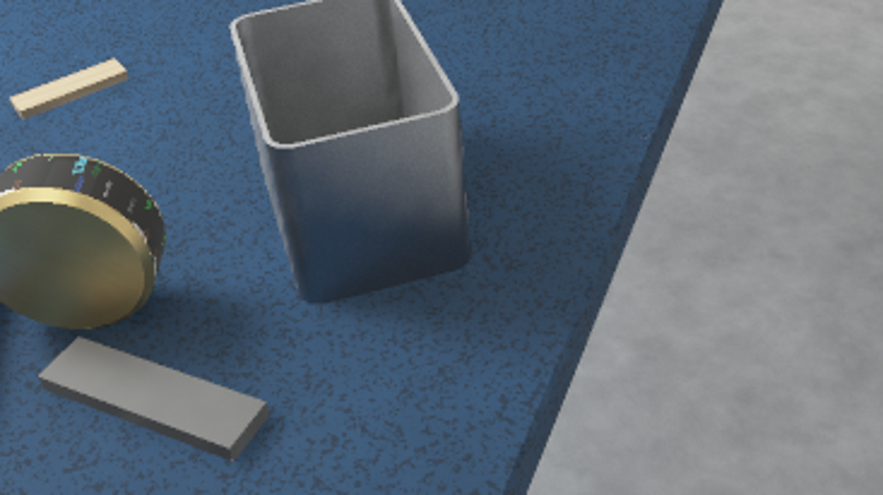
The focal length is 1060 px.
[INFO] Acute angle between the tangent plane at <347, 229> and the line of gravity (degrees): 0 degrees
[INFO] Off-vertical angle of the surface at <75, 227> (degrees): 0 degrees
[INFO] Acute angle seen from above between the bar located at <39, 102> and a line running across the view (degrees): 35 degrees
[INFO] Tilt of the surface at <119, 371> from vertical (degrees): 90 degrees
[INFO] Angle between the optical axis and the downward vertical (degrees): 50 degrees
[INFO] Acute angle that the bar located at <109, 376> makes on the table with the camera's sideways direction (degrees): 26 degrees
